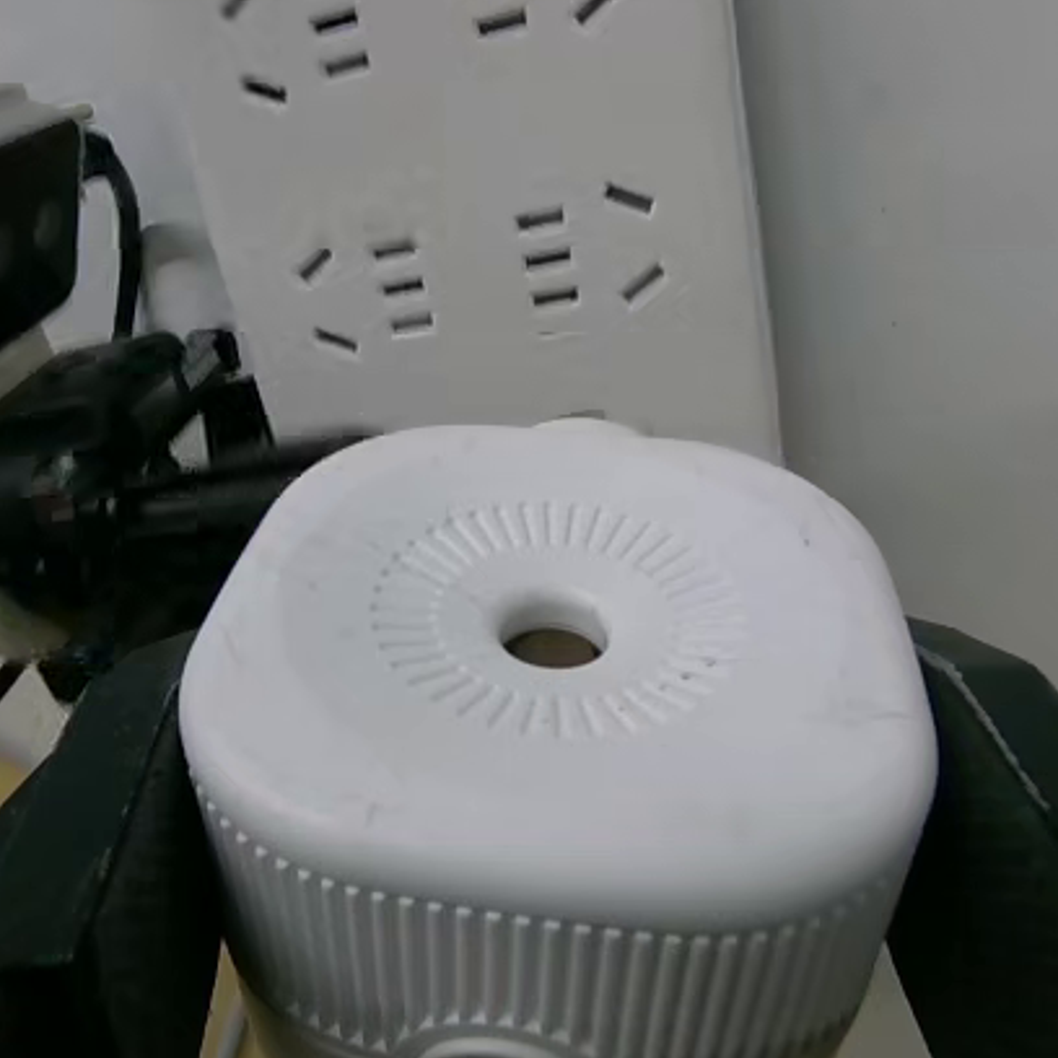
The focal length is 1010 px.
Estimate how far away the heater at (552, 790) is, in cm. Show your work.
Physical size ≈ 4.9 cm
Edges: (195, 790), (932, 790)
Size in the image = 932 − 195 = 737 px
Distance from the camera = focal length × physical size / size in the image = 1010 × 4.9 / 737 = 6.7 cm
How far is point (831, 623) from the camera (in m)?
0.078
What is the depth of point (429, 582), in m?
0.085
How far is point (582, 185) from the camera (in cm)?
16.1
